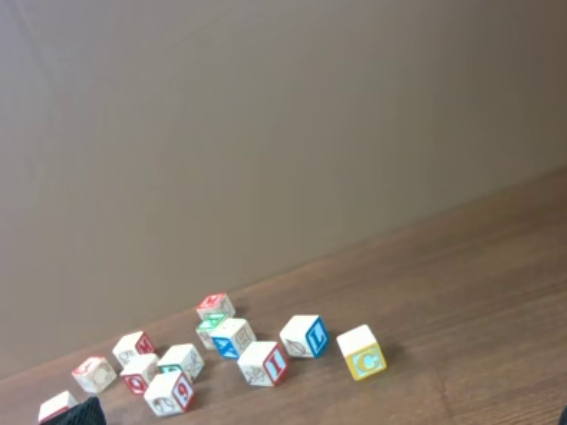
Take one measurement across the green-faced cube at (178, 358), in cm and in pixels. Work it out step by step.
Real span ≈ 4.0 cm
Opposite edges: (165, 355), (202, 364)
Span in pixels = √((202 − 165)² + (364 − 355)²) = 38 px
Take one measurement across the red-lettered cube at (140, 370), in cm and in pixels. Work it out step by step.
Real span ≈ 4.1 cm
Opposite edges: (129, 386), (154, 353)
Span in pixels = √((154 − 129)² + (386 − 353)²) = 41 px
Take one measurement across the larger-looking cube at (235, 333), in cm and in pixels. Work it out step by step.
Real span ≈ 4.5 cm
Opposite edges: (218, 352), (247, 322)
Span in pixels = √((247 − 218)² + (352 − 322)²) = 42 px
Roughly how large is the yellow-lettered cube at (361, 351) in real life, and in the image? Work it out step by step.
Real span ≈ 3.9 cm
Opposite edges: (351, 330), (371, 373)
Span in pixels = √((371 − 351)² + (373 − 330)²) = 47 px
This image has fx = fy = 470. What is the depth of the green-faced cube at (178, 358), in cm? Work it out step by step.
Distance from the camera = focal length × real span ÷ span in pixels = 470 × 4.0 ÷ 38 = 49.5 cm
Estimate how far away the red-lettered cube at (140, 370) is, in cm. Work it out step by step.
Distance from the camera = focal length × real span ÷ span in pixels = 470 × 4.1 ÷ 41 = 47.0 cm
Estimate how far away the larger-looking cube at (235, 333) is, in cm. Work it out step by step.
Distance from the camera = focal length × real span ÷ span in pixels = 470 × 4.5 ÷ 42 = 50.4 cm
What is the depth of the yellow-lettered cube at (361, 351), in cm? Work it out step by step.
Distance from the camera = focal length × real span ÷ span in pixels = 470 × 3.9 ÷ 47 = 39.0 cm
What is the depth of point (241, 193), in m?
0.600
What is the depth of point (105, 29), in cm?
51.3
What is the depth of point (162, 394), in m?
0.433
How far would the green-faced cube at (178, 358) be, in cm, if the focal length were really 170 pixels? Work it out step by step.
Distance from the camera = focal length × real span ÷ span in pixels = 170 × 4.0 ÷ 38 = 17.9 cm
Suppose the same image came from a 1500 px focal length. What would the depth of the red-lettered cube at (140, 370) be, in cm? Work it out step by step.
Distance from the camera = focal length × real span ÷ span in pixels = 1500 × 4.1 ÷ 41 = 150.0 cm
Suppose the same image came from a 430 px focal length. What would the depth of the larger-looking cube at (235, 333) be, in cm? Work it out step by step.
Distance from the camera = focal length × real span ÷ span in pixels = 430 × 4.5 ÷ 42 = 46.1 cm
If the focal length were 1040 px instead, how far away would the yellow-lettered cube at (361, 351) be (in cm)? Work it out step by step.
Distance from the camera = focal length × real span ÷ span in pixels = 1040 × 3.9 ÷ 47 = 86.3 cm
